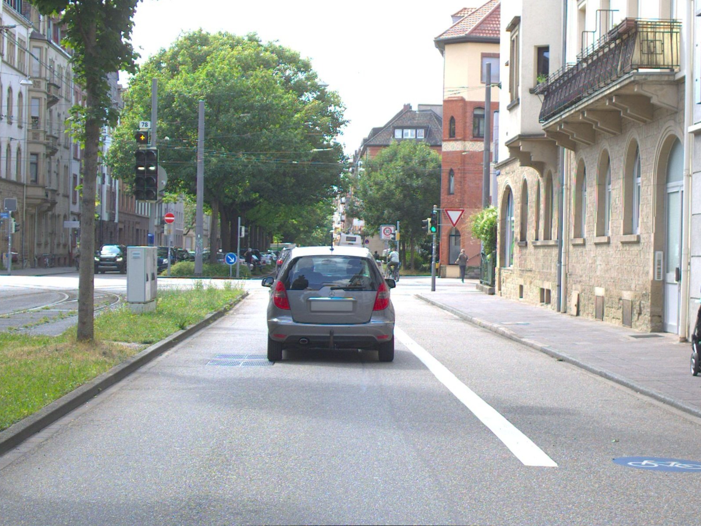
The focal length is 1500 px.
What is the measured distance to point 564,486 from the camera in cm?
967

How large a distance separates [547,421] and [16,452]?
496 centimetres

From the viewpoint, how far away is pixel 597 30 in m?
36.3

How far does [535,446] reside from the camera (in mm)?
11643

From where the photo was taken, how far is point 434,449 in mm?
11198

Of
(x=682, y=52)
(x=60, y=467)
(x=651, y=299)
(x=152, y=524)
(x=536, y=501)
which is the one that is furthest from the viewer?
(x=651, y=299)

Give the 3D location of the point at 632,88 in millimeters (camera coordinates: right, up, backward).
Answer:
(5125, 3151, -27226)

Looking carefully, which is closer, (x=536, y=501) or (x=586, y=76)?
(x=536, y=501)

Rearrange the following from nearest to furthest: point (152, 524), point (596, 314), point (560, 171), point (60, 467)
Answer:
point (152, 524)
point (60, 467)
point (596, 314)
point (560, 171)

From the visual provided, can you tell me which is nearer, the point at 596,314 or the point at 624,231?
the point at 624,231

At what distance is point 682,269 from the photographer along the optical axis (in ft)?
90.7

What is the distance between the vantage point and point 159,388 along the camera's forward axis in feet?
53.2

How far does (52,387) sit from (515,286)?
37.9 meters

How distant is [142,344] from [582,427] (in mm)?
10171

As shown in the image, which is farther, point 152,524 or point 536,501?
point 536,501

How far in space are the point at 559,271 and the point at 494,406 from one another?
86.6 ft

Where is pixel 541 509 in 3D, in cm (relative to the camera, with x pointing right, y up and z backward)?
(113, -144, -886)

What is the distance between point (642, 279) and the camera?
29673mm

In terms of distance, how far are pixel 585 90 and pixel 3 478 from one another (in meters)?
24.0

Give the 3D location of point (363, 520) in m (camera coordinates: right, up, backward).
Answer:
(0.07, -1.39, -8.17)

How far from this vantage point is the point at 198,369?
18.8m

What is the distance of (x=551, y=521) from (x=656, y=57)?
1868 centimetres

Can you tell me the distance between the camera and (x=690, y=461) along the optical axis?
11.2 meters
